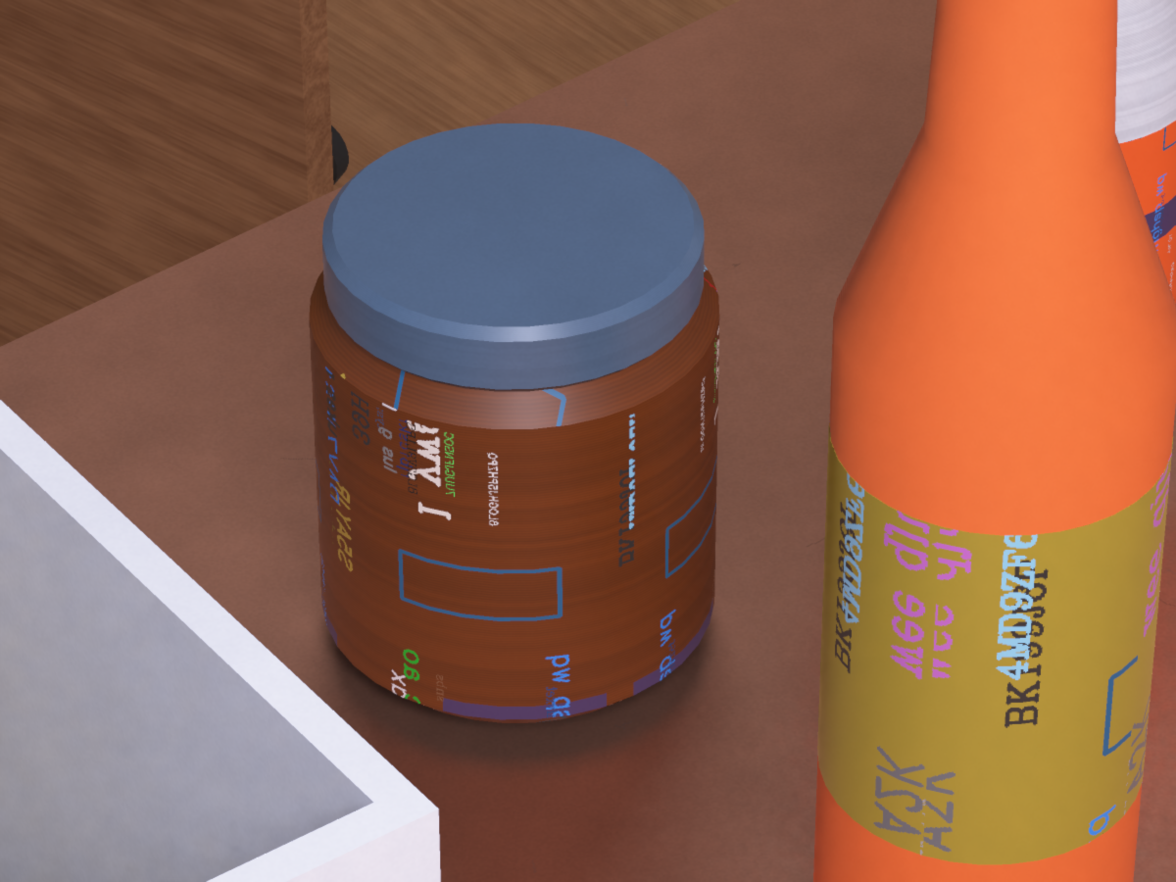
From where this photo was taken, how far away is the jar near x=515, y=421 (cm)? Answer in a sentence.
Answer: From the lens, the jar near x=515, y=421 is about 90.2 centimeters away.
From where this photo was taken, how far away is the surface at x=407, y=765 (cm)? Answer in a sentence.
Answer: From the lens, the surface at x=407, y=765 is about 94.3 centimeters away.
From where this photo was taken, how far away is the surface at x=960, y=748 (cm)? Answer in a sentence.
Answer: From the lens, the surface at x=960, y=748 is about 84.4 centimeters away.
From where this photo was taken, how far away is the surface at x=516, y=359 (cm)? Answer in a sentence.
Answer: From the lens, the surface at x=516, y=359 is about 89.6 centimeters away.
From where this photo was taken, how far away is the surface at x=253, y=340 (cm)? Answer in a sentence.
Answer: From the lens, the surface at x=253, y=340 is about 105.8 centimeters away.
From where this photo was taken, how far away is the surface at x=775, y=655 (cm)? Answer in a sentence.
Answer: From the lens, the surface at x=775, y=655 is about 97.0 centimeters away.
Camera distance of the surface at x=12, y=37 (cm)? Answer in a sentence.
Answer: The distance from the camera to the surface at x=12, y=37 is 176.9 centimeters.
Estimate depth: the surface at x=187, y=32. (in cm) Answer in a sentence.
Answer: From where the picture was taken, the surface at x=187, y=32 is about 170.3 centimeters away.
